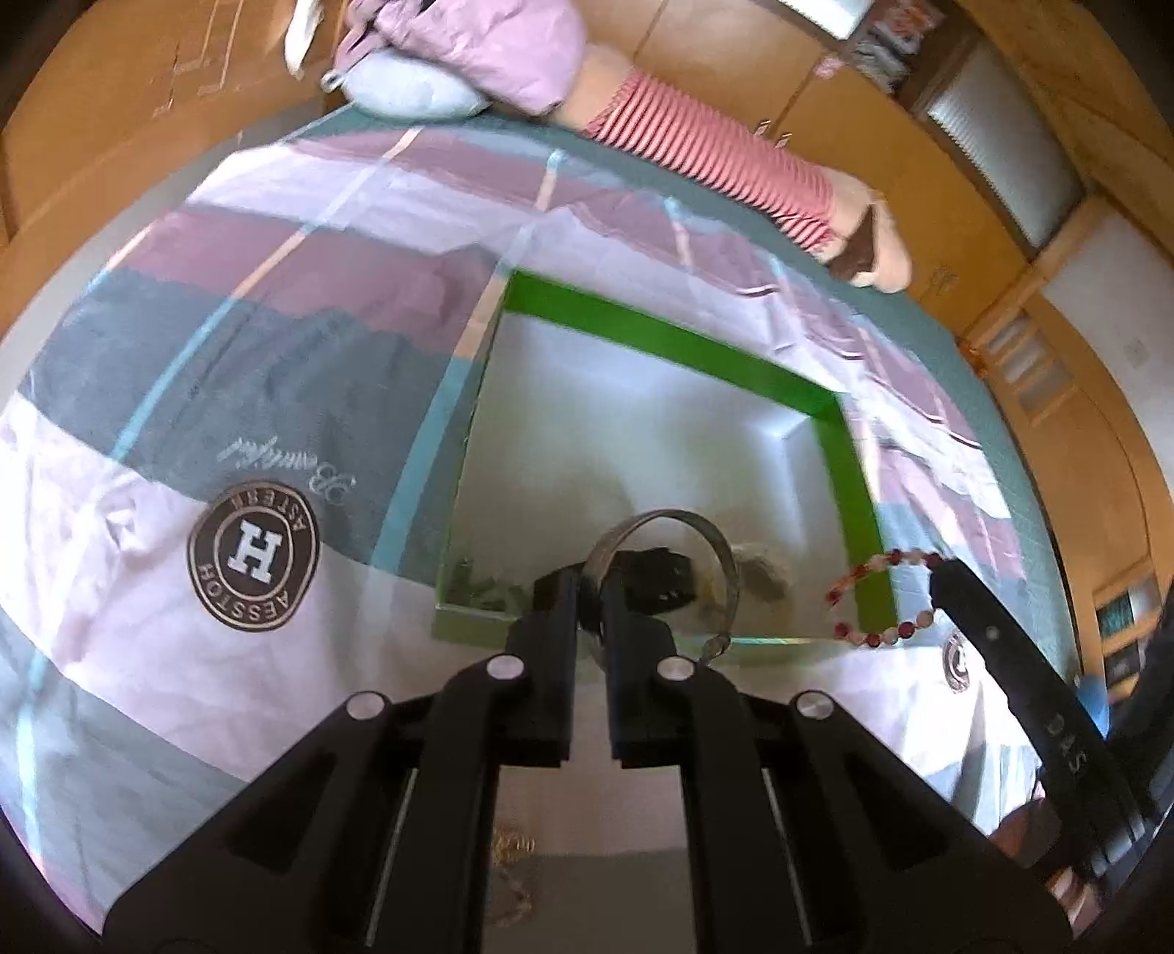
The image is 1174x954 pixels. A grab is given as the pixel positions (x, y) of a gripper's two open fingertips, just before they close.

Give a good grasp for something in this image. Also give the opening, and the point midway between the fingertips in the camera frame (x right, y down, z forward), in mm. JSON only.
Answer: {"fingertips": [[405, 631], [476, 589]], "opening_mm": 36, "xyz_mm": [-60, 59, 173]}

